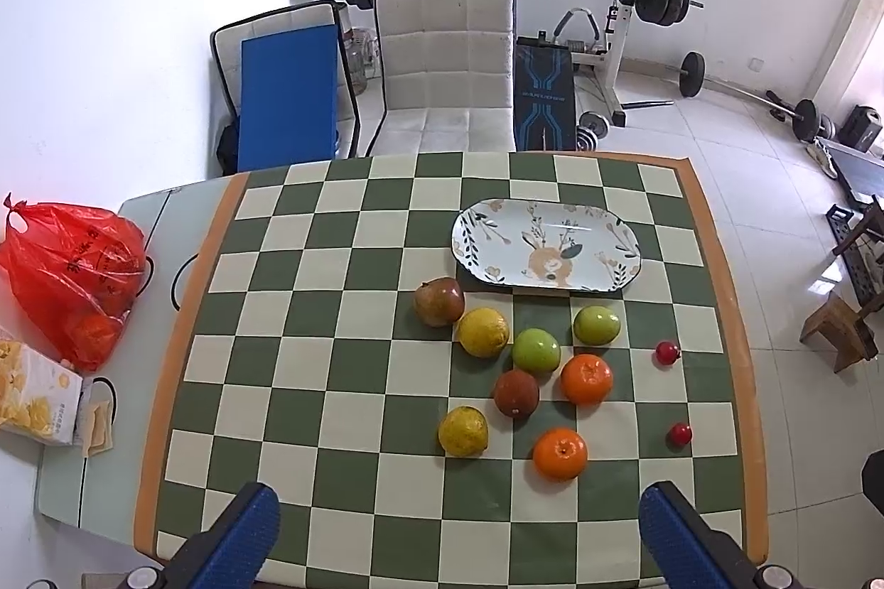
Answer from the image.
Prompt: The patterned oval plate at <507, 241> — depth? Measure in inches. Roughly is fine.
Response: 24 in

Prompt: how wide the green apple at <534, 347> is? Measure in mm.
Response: 58 mm

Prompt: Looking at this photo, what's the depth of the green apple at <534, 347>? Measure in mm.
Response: 504 mm

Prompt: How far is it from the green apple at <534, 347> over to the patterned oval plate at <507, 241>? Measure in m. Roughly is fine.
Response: 0.19 m

